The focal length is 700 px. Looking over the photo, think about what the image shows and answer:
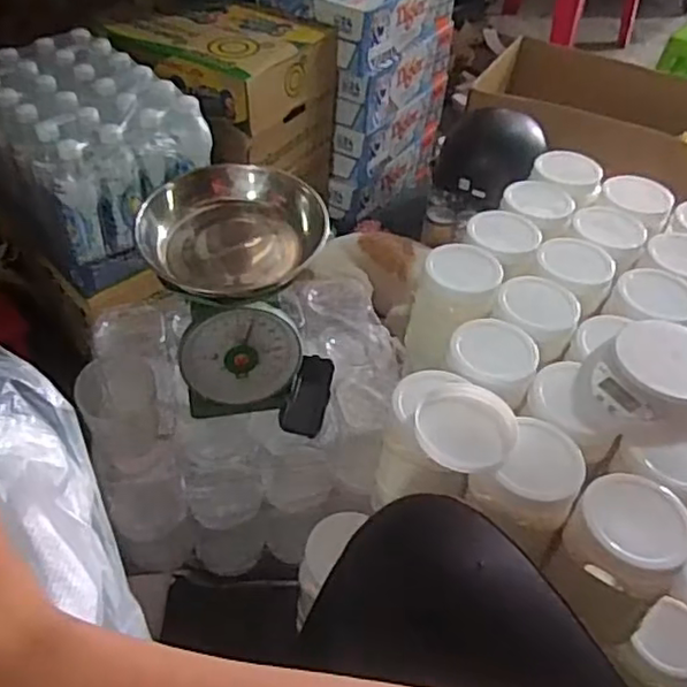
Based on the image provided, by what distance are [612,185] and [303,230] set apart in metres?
0.498

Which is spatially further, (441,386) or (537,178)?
(537,178)

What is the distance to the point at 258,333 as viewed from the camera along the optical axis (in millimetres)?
788

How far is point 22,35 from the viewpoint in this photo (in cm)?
130.3

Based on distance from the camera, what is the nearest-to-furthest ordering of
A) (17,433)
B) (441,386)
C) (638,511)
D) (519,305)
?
(17,433) < (638,511) < (441,386) < (519,305)

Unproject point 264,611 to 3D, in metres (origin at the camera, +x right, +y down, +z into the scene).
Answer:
(-0.114, 0.382, 1.009)

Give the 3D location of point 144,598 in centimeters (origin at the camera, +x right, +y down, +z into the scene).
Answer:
(-26.8, 34.2, 93.9)

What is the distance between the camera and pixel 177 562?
97.0 cm

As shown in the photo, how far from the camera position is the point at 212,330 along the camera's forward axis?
0.768 m

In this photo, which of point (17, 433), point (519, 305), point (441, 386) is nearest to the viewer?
point (17, 433)

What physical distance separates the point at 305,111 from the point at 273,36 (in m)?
0.143

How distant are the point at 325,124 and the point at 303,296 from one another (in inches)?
21.31

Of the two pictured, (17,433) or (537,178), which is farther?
(537,178)

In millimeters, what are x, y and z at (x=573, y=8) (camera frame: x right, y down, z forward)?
(712, -1041, 2178)

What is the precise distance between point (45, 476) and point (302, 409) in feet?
1.529

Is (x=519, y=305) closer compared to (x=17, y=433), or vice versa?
(x=17, y=433)

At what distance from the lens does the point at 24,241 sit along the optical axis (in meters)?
1.215

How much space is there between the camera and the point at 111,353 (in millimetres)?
927

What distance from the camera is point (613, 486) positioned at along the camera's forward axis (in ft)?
2.077

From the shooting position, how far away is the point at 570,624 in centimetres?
45.1

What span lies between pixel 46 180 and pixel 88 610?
77.6cm

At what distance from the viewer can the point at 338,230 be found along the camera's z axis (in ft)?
5.111

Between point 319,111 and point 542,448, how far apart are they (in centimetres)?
91.6
